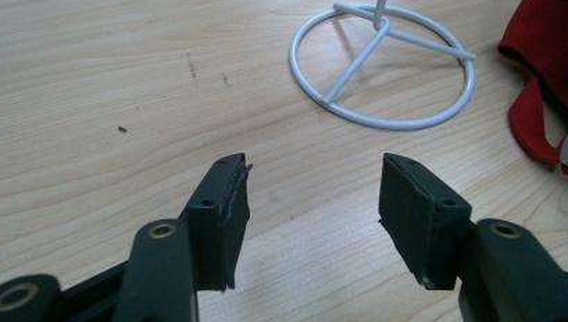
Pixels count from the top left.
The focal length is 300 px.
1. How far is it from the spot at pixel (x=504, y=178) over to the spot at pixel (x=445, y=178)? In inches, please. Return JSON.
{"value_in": 1.4}
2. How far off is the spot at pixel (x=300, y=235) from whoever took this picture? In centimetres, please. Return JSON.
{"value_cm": 15.8}
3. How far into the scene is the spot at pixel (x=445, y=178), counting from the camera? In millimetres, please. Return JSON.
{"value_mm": 177}
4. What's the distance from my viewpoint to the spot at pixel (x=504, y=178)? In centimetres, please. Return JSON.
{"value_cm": 17.7}
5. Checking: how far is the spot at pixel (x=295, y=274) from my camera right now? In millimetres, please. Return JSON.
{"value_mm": 148}
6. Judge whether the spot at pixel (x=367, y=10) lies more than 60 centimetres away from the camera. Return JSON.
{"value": false}
